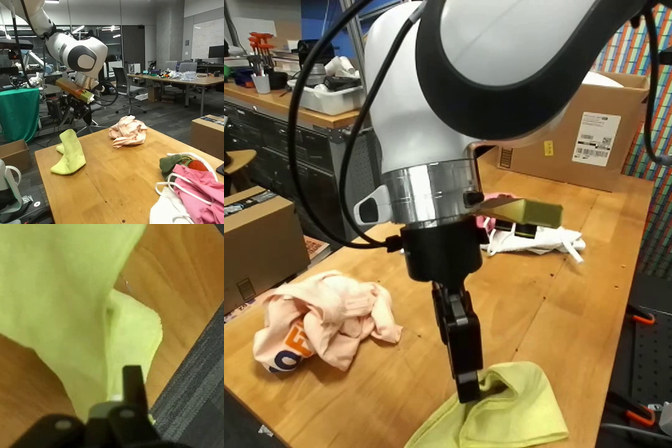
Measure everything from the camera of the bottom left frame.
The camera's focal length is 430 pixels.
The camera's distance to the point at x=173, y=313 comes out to 0.347 m.
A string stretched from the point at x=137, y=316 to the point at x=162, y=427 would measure 1.350 m.
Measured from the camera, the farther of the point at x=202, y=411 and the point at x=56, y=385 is the point at x=202, y=411.
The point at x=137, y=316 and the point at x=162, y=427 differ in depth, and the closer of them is the point at x=137, y=316.
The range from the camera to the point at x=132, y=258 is 0.317 m.
